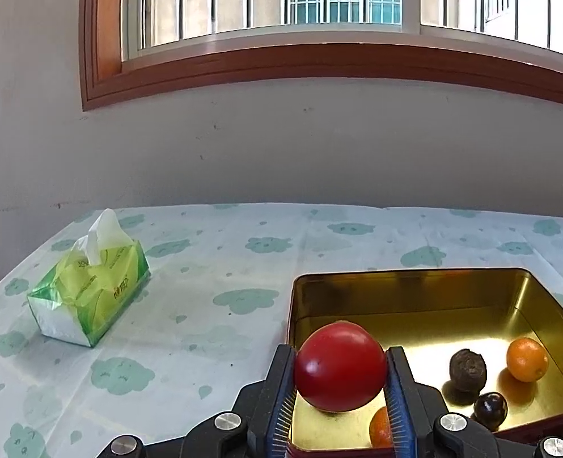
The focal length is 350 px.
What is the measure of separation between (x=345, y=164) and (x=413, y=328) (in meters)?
0.437

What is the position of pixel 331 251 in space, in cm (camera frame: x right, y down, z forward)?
(6.5, 2.9, 45.0)

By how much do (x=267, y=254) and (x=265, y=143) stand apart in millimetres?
320

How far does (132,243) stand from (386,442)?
1.089 ft

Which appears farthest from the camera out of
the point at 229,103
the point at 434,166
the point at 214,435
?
the point at 229,103

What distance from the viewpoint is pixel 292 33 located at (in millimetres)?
680

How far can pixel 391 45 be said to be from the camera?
55.8cm

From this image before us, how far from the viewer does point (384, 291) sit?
1.018 feet

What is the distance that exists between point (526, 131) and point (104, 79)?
94.2 cm

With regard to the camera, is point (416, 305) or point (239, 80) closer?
point (416, 305)

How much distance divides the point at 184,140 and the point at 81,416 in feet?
2.014

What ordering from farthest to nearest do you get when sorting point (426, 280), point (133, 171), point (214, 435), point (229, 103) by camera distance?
point (133, 171), point (229, 103), point (426, 280), point (214, 435)

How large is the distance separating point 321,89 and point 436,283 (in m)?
0.465

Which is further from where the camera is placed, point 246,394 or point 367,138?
point 367,138

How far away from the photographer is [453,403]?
215 mm

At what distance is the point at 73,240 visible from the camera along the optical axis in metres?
0.555

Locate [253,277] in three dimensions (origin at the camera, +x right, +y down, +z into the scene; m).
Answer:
(-0.033, 0.056, 0.405)

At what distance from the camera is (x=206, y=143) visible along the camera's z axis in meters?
0.726

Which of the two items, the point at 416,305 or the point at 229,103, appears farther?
the point at 229,103

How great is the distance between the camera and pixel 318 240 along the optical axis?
1.570 feet

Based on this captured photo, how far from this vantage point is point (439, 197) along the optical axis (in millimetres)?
653

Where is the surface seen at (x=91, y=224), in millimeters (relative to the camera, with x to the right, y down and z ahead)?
(-376, -18, 615)

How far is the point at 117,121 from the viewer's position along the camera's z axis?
0.751 metres
